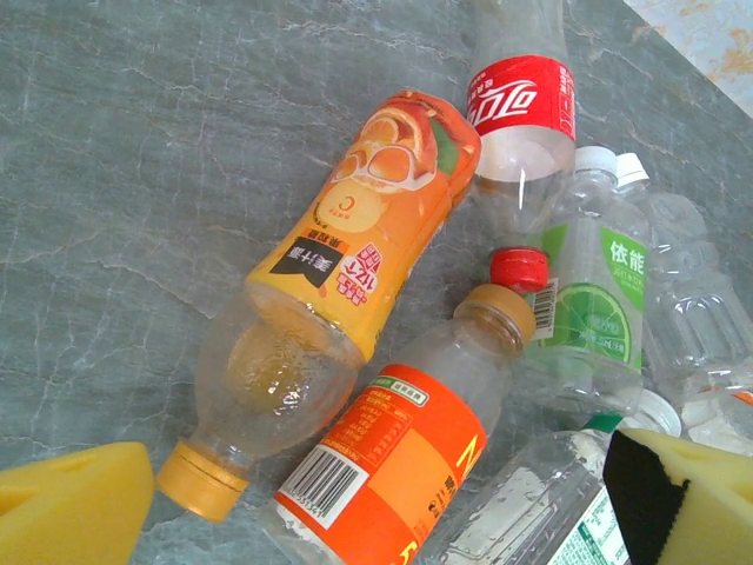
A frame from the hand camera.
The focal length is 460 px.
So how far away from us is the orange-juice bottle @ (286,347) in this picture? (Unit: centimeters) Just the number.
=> 16.5
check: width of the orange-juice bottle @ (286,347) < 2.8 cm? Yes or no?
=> No
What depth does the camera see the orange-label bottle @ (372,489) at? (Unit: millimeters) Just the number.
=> 168
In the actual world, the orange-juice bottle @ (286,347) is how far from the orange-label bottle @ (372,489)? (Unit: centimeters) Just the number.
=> 6.0
